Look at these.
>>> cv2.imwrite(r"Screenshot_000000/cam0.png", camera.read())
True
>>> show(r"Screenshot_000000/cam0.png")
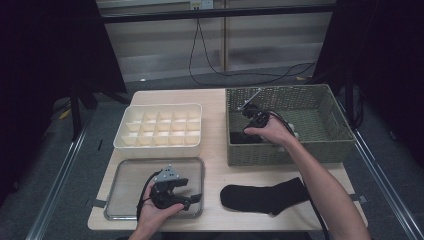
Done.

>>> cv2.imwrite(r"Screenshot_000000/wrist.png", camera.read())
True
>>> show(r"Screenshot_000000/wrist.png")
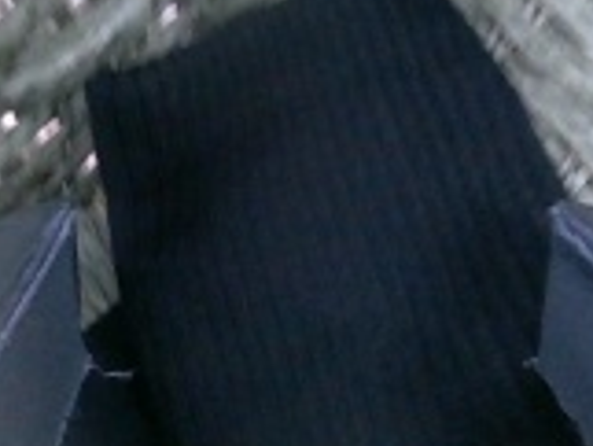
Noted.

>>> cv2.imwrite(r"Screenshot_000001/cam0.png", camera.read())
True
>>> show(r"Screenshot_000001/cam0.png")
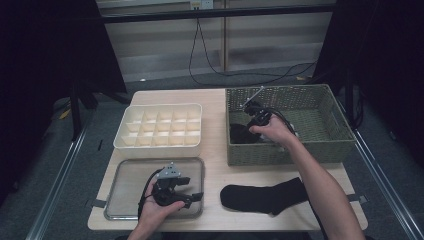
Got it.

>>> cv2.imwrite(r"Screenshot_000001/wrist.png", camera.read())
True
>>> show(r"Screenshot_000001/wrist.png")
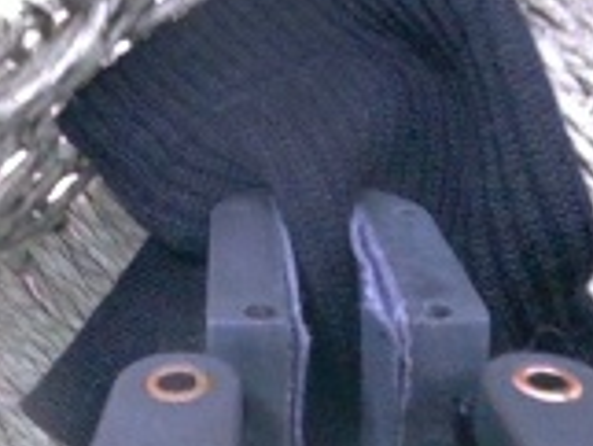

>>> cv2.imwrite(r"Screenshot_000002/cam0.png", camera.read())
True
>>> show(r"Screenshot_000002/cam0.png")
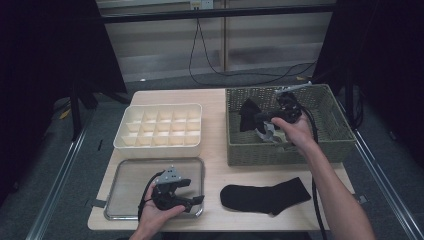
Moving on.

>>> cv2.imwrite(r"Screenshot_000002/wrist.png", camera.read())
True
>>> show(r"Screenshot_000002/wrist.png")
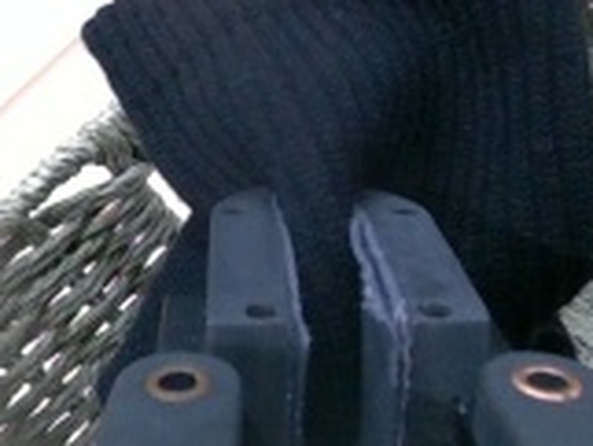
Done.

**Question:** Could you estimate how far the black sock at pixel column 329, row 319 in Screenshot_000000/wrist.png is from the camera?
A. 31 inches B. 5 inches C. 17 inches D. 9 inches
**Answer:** B. 5 inches

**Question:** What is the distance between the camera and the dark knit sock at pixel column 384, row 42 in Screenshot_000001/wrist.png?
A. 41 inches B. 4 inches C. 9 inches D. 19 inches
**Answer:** B. 4 inches

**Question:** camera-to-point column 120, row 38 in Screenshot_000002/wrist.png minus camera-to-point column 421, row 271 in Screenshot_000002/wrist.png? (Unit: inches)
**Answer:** 1 inch

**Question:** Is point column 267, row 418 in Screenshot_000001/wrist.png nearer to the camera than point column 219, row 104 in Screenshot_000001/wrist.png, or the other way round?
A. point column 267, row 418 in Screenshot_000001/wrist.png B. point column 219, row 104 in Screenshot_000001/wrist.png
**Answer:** A. point column 267, row 418 in Screenshot_000001/wrist.png

